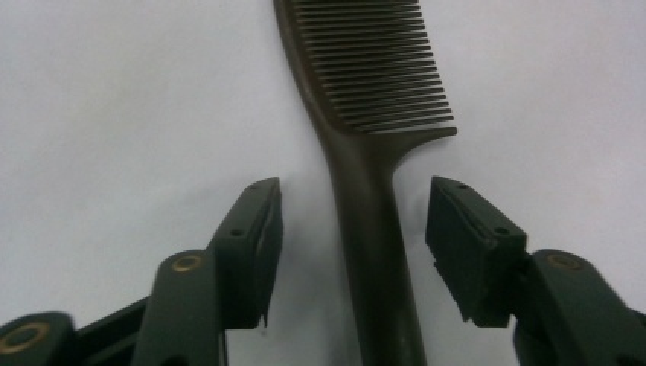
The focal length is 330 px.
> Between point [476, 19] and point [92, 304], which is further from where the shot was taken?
point [476, 19]
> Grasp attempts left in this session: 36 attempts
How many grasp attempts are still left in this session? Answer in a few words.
36 attempts
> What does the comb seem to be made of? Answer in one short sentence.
It seems to be made of plastic.
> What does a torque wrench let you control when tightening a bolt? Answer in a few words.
How tightly it is turned
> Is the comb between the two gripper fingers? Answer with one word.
Yes
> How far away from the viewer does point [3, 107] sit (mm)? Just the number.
108
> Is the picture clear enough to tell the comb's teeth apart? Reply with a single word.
Yes
